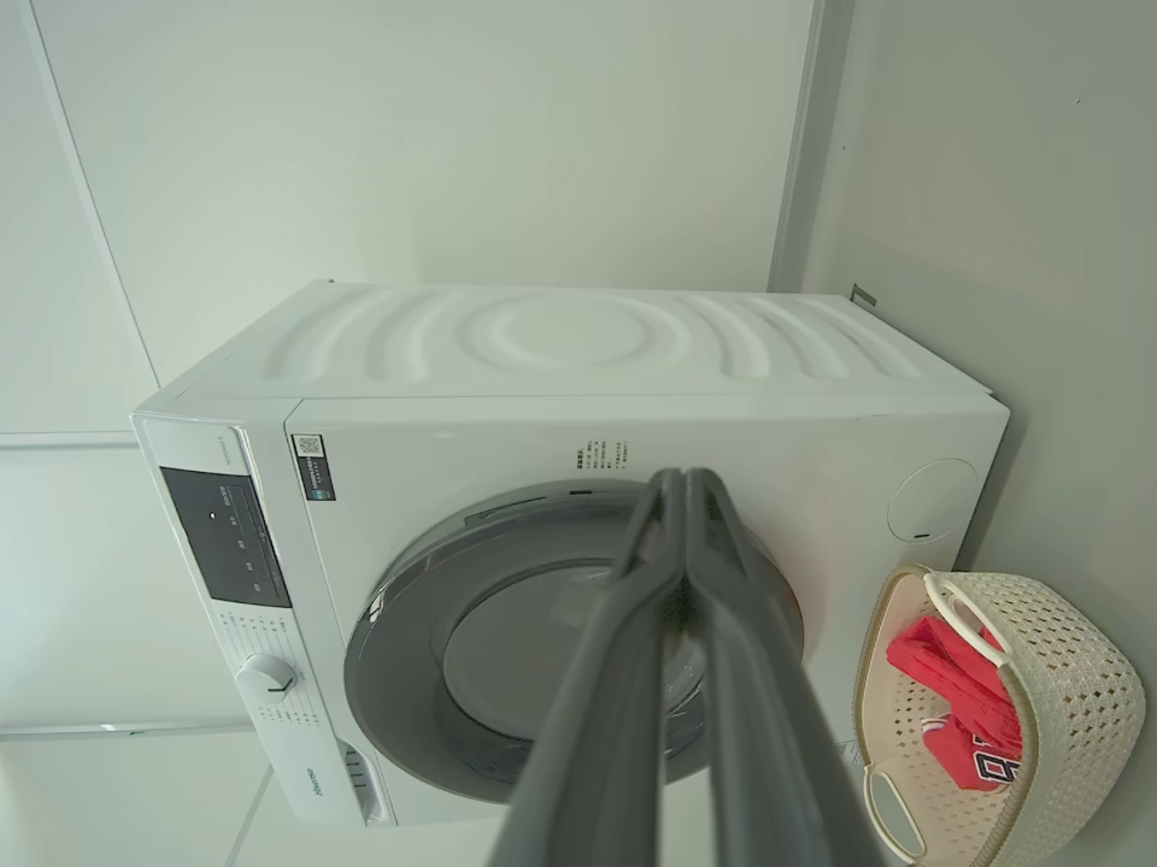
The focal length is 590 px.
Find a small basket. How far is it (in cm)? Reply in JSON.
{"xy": [1068, 676], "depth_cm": 43.8}
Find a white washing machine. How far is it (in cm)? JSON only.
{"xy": [409, 447], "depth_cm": 52.0}
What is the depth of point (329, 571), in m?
0.580
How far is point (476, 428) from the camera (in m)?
0.519
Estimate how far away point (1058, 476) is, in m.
0.551
